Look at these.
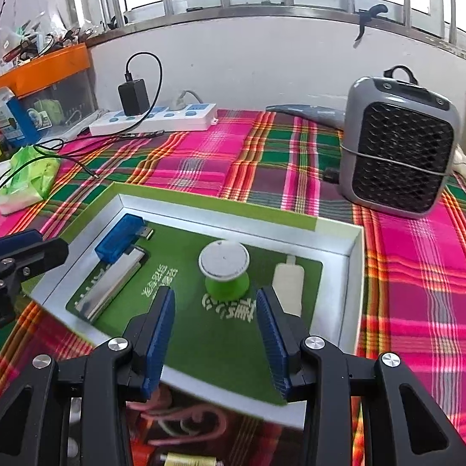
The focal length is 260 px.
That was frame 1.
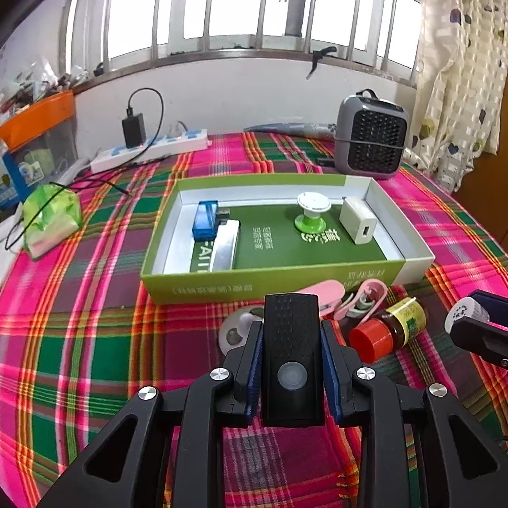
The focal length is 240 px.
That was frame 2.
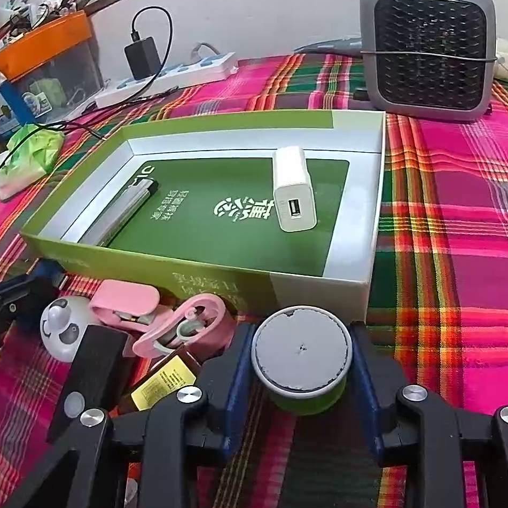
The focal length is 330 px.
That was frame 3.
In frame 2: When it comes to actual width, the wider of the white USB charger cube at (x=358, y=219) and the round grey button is the white USB charger cube.
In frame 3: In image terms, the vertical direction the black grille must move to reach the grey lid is down.
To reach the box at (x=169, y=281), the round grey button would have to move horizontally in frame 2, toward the left.
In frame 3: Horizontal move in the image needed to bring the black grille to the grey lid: left.
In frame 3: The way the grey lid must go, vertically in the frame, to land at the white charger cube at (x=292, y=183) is up.
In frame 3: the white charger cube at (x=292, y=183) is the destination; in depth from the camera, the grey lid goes farther
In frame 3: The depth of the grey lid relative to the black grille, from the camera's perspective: closer.
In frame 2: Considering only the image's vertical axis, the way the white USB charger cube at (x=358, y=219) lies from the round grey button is up.
